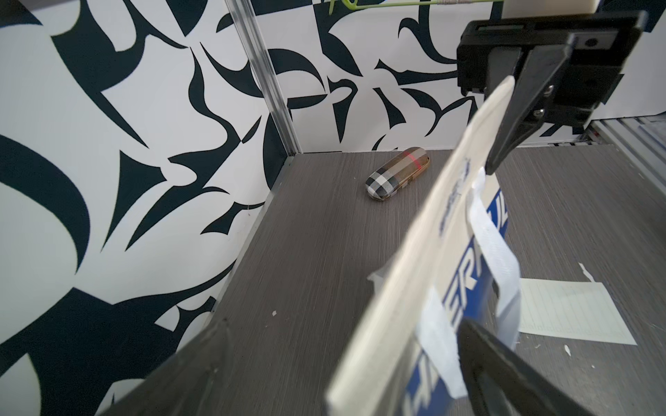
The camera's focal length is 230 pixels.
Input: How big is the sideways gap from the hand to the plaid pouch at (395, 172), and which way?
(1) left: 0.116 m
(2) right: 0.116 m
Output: 2
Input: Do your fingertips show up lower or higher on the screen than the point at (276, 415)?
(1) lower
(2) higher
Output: 2
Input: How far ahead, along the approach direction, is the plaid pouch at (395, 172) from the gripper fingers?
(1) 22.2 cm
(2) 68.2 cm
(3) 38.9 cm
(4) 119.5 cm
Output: 3
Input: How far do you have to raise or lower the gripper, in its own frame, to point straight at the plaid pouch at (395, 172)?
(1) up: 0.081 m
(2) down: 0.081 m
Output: 2
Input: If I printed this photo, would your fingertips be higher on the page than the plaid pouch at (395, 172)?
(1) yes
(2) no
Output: 2
